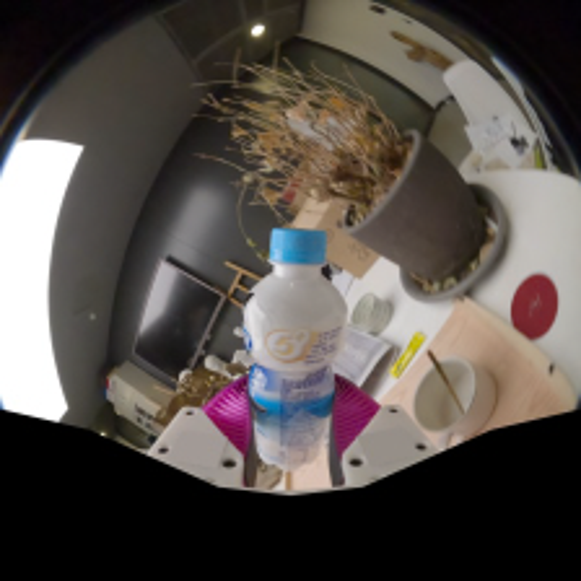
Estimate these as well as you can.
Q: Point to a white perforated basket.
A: Not in the image
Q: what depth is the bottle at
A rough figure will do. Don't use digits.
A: Ten centimetres
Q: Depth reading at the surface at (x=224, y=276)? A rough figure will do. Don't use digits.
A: Two hundred forty-four centimetres
